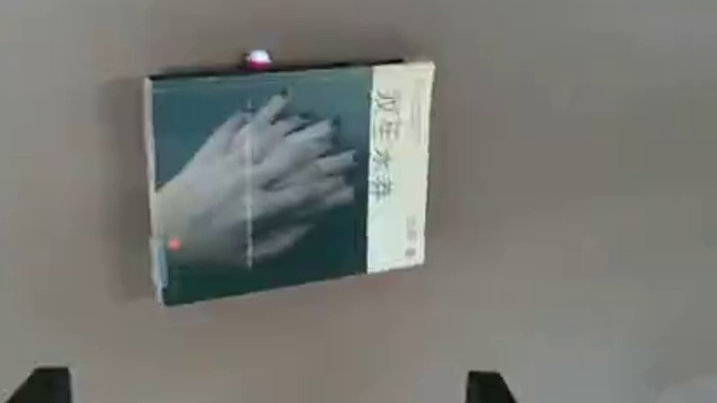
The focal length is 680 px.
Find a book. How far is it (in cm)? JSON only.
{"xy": [289, 174], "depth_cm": 47.9}
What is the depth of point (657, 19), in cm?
55.5
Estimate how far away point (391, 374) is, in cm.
59.2
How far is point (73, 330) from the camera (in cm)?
49.2
